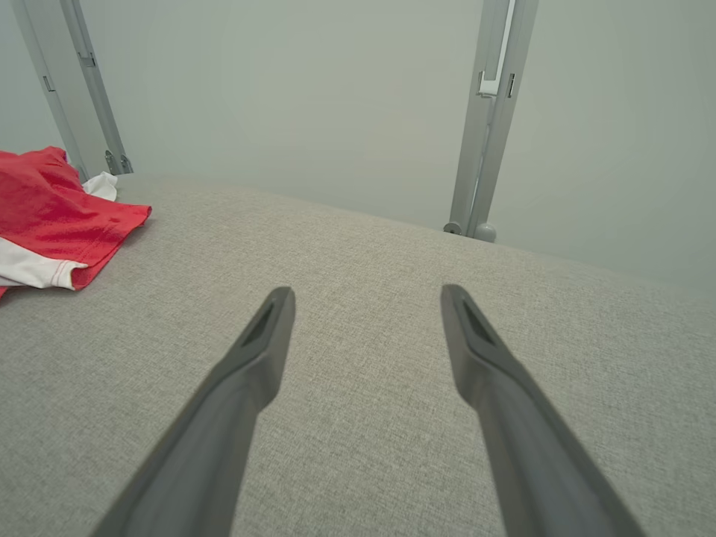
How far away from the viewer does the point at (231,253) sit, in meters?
It's 0.348 meters away.
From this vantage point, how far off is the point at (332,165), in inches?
The depth is 28.9 inches.
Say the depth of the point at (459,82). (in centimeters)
Roughly 56.9 centimeters from the viewpoint.
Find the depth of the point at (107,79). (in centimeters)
The point at (107,79) sits about 84.6 centimeters away.
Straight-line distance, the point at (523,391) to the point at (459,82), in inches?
My estimate is 23.6 inches.
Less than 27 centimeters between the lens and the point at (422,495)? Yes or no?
Yes.
